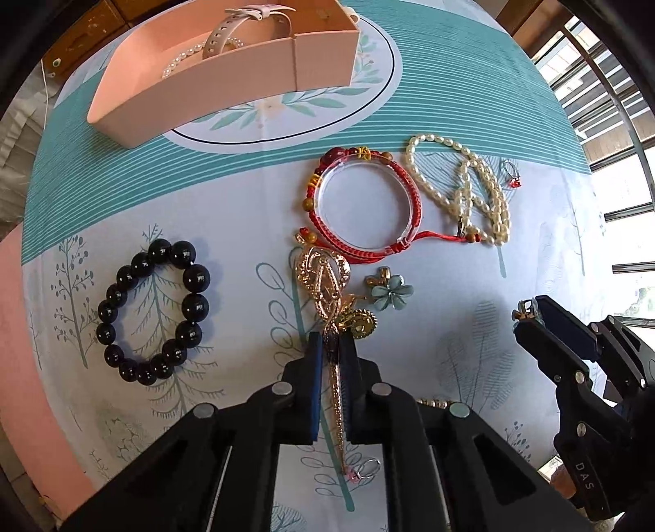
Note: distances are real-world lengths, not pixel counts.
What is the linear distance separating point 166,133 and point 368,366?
0.190m

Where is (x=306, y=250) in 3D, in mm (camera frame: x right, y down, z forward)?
(-10, -14, 128)

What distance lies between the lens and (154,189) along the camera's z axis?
0.417 ft

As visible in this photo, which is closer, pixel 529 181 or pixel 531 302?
pixel 531 302

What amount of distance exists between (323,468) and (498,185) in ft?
0.720

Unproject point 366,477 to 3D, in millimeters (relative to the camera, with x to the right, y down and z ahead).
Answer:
(27, 135, 129)

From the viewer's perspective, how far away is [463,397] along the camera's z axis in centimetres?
13.2

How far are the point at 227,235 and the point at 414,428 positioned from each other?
0.125m

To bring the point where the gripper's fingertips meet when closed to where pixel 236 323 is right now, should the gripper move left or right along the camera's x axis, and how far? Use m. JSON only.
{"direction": "left", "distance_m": 0.048}

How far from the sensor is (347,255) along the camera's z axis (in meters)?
0.129

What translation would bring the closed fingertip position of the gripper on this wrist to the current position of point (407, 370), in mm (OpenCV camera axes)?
(47, 18, 1)

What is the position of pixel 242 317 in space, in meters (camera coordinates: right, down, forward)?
(-0.044, 0.021, 0.128)

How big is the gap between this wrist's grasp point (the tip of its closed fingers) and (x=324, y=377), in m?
0.019

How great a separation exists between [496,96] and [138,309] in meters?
0.323

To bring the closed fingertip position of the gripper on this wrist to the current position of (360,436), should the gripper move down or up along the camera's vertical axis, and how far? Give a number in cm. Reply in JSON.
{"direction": "down", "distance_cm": 1.7}

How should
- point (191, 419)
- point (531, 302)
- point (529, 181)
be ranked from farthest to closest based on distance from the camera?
point (529, 181), point (531, 302), point (191, 419)

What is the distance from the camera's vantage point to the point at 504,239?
128 millimetres

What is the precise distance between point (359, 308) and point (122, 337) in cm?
15.6

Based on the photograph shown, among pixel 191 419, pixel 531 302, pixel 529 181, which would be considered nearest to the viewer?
pixel 191 419

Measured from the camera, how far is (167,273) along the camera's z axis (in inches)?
5.00

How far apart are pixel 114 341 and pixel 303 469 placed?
0.503 feet

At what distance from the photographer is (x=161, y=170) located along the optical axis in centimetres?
12.7

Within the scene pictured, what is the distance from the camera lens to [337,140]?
132mm

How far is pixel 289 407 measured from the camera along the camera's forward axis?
0.251 ft

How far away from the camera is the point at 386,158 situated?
0.411ft

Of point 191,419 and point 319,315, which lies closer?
point 191,419

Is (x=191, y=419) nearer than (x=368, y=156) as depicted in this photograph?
Yes
